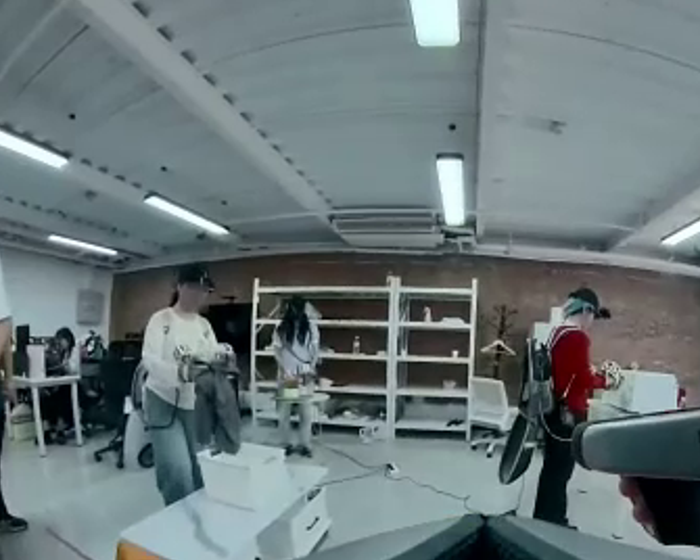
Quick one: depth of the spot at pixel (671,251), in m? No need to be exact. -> The spot at pixel (671,251) sits about 3.15 m away.
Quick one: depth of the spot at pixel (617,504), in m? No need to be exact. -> The spot at pixel (617,504) sits about 1.32 m away.
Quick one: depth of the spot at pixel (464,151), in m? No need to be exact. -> The spot at pixel (464,151) sits about 2.68 m away.
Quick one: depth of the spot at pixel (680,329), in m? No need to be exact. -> The spot at pixel (680,329) sits about 2.95 m away.
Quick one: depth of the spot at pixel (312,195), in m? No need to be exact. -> The spot at pixel (312,195) sits about 3.80 m away.
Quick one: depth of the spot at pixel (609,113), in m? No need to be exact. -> The spot at pixel (609,113) sits about 1.71 m away.
